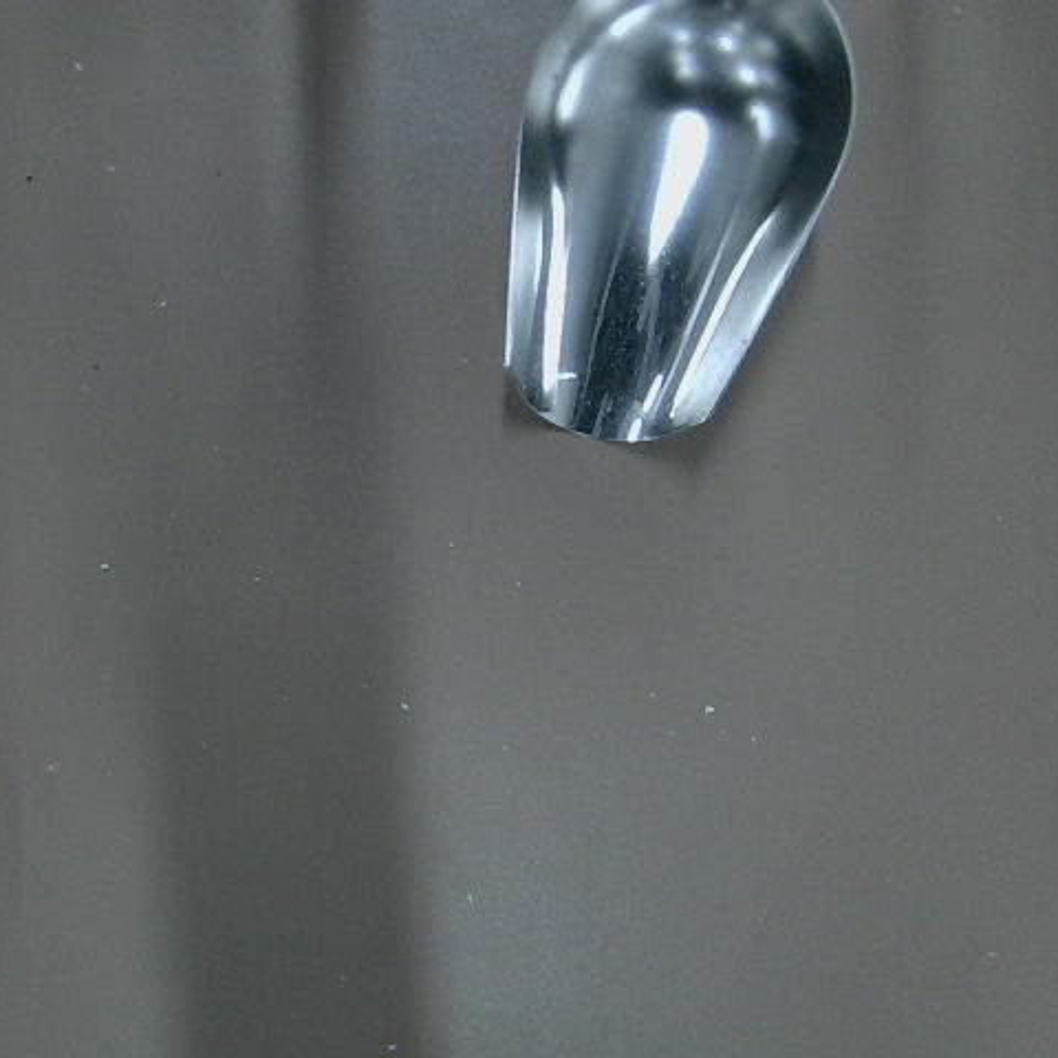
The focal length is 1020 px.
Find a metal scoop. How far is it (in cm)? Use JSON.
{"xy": [684, 131], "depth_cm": 32.1}
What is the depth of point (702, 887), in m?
0.348
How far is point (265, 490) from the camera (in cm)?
36.2
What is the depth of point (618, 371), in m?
0.334
